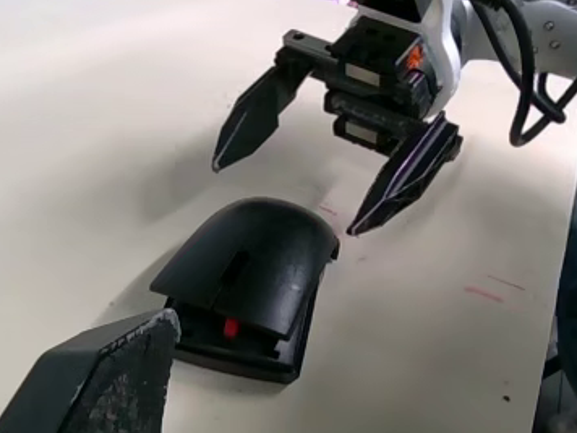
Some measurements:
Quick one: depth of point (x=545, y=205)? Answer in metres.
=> 0.422 metres.
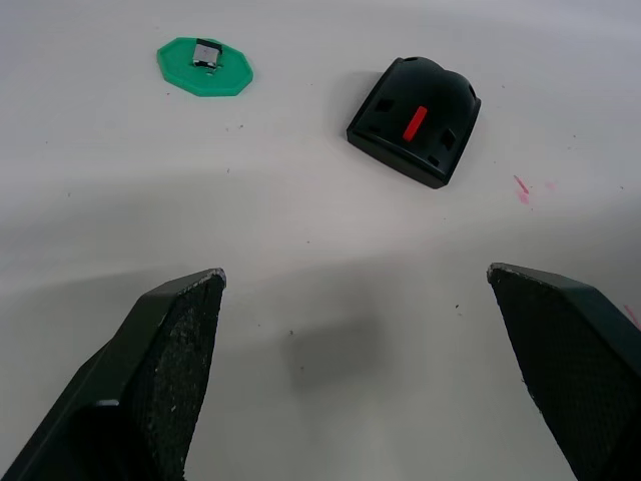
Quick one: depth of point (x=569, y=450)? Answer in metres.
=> 0.070 metres.
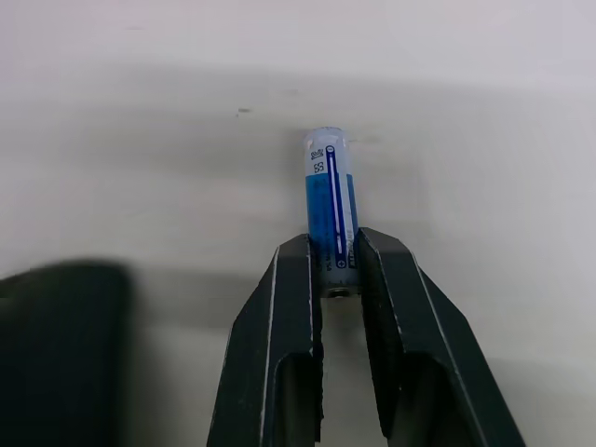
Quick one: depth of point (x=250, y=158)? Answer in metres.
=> 0.119 metres.
